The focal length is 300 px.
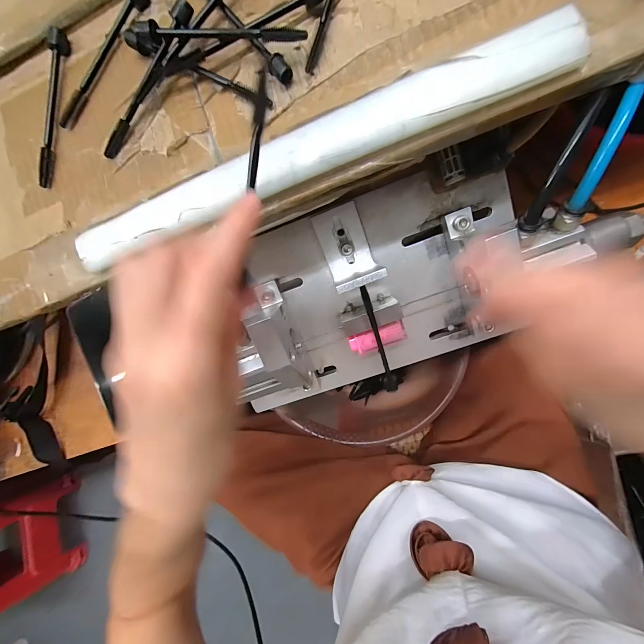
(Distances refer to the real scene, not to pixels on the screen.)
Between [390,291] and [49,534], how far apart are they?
160.5cm

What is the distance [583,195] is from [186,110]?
0.807 ft

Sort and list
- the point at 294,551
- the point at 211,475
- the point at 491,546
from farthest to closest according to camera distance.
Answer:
the point at 294,551
the point at 491,546
the point at 211,475

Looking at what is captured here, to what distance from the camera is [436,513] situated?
1.041 feet

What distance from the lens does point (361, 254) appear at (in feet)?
0.823

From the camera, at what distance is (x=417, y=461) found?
0.427 metres

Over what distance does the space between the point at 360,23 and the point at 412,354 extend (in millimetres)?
236

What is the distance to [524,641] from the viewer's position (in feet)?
0.598

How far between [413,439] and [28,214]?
1.781 ft

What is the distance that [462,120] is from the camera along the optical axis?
6.15 inches

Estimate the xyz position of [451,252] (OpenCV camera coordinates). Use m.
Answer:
(0.109, -0.058, 0.249)

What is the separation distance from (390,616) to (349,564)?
0.158m

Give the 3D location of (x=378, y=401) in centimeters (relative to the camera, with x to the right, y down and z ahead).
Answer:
(10.8, 15.2, 56.6)

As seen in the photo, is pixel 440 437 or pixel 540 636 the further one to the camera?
pixel 440 437

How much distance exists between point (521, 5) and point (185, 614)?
456 mm

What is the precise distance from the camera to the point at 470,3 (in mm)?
154

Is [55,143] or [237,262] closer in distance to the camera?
[237,262]

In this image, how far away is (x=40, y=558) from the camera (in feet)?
3.536

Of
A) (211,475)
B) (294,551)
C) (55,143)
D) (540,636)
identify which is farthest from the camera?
(294,551)

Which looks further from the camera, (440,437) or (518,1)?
(440,437)

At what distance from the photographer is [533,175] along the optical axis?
0.270m

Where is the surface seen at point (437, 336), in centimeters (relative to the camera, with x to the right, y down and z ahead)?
(10.6, 1.3, 27.1)

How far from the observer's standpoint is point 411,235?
25.1cm
